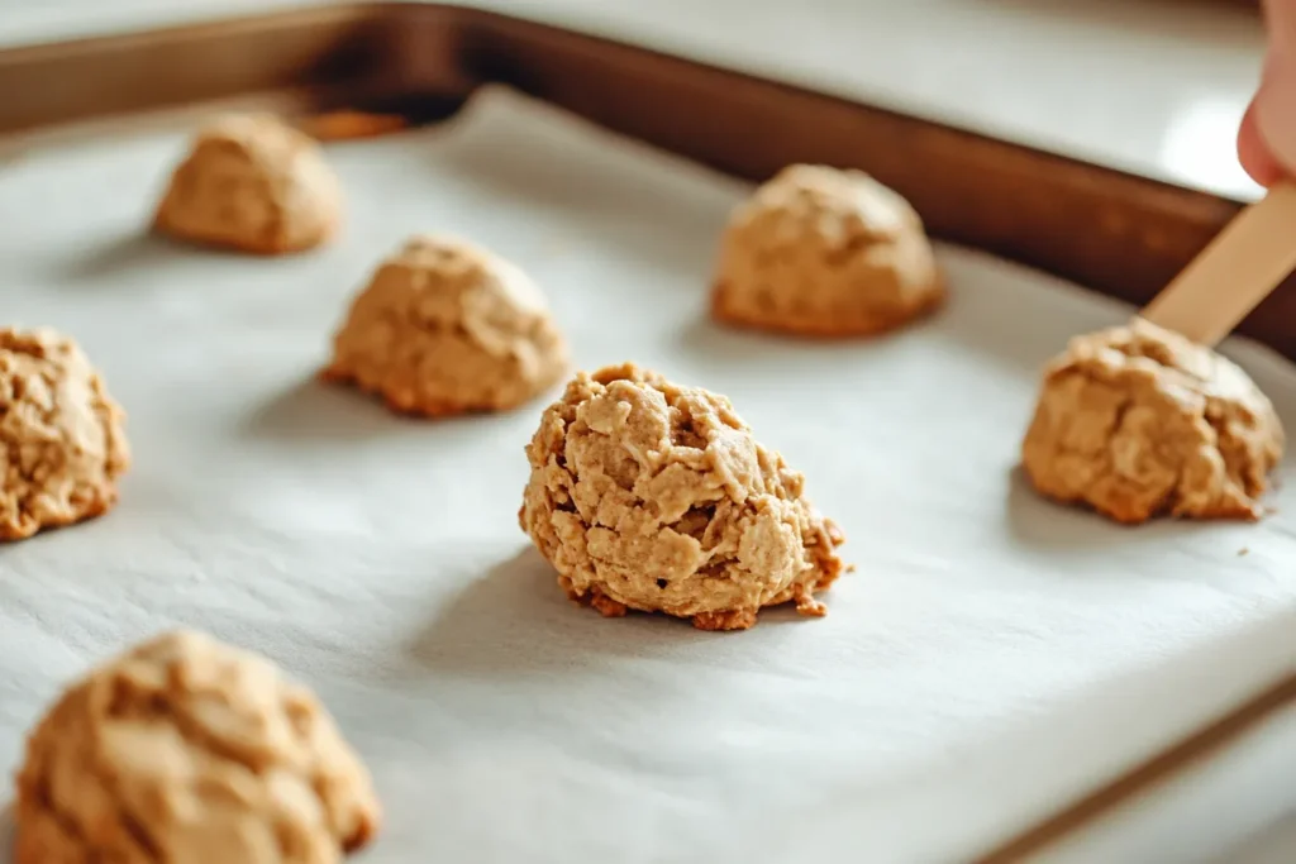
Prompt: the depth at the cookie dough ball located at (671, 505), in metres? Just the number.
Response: 0.284

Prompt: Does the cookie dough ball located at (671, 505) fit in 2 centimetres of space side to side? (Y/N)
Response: N

